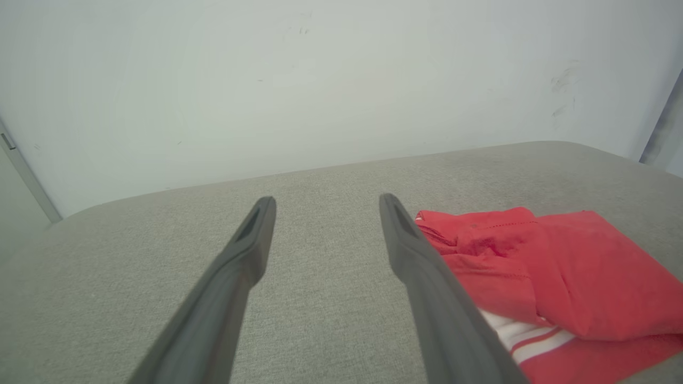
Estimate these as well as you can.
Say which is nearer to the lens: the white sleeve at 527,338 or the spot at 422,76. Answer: the white sleeve at 527,338
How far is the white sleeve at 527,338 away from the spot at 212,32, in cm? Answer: 67.8 cm
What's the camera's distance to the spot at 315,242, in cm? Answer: 30.6 cm
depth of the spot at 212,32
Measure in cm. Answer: 52.5 cm
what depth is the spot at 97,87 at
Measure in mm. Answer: 525 mm
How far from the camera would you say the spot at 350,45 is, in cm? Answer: 58.7 cm
